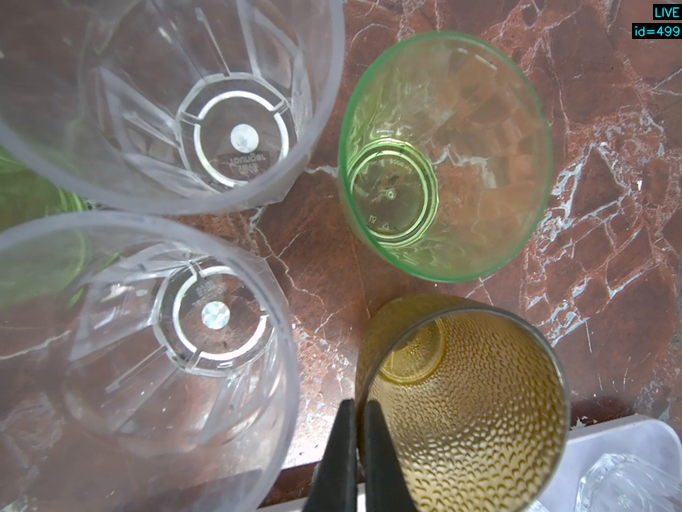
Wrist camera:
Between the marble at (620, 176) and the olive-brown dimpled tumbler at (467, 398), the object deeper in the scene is the marble.
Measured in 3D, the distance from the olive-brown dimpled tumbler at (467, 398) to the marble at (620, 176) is 18.6 cm.
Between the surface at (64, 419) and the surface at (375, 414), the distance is 16.6 cm.
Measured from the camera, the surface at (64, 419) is 15.5 cm away.
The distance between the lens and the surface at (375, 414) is 8.4 cm.
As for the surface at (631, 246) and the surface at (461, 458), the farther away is the surface at (631, 246).
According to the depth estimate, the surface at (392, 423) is 13.0 cm from the camera.
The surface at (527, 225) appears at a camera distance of 9.4 cm.
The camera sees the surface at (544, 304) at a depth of 18.2 cm.
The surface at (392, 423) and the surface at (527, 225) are 9.8 cm apart.
